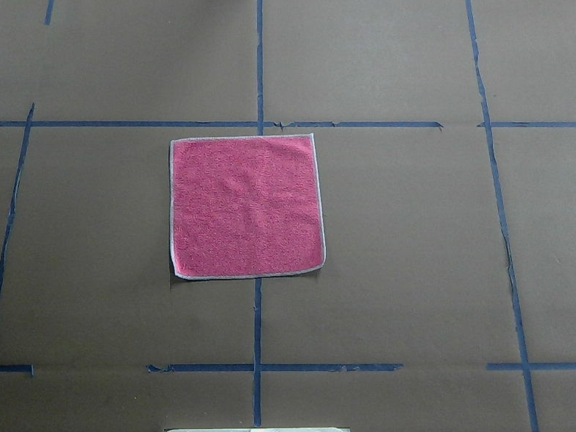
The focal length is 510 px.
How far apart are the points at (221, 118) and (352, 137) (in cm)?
23.2
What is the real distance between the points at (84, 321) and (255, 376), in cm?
27.0
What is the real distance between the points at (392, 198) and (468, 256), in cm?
15.0
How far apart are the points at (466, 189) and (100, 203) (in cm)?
60.6
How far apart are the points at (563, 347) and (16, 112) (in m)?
0.965
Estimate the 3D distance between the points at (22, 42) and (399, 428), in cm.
90.8
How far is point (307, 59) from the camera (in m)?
0.942
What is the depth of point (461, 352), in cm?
76.5
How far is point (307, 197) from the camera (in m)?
0.848
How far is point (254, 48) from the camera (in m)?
0.951
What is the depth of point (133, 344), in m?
0.765
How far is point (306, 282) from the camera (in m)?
0.800
